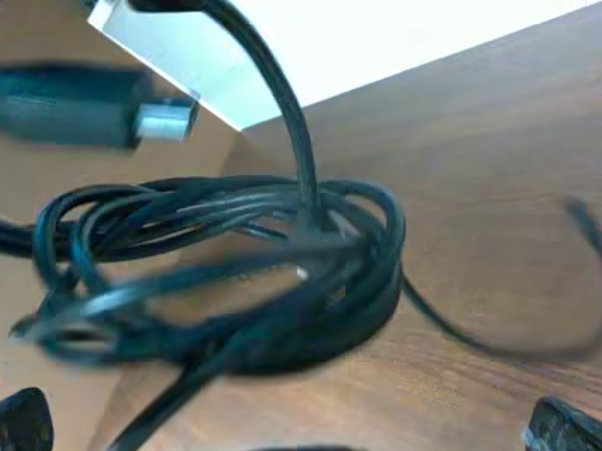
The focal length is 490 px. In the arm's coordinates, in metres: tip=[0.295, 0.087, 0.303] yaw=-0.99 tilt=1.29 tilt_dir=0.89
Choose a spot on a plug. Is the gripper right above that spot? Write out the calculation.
Plug: pixel (55, 104)
Spot straight below the gripper: below the picture
Gap right in the picture: about 0.005 m
Gap up in the picture: about 0.037 m
Picture right, in the arm's axes = (cos(yaw), sin(yaw)) = (cos(-0.99), sin(-0.99)) = (0.549, -0.836)
Picture up, in the arm's axes = (-sin(yaw), cos(yaw)) = (0.836, 0.549)
Move = gap right * picture right + gap up * picture up = 0.005 * (0.549, -0.836) + 0.037 * (0.836, 0.549) = (0.034, 0.016) m
Target = tip + move = (0.295, 0.087) + (0.034, 0.016) = (0.329, 0.103) m
Distance to move = sqrt(0.034^2 + 0.016^2) = 0.038 m
Lined up (within 0.02 m)? 0.038 >= 0.02, so no
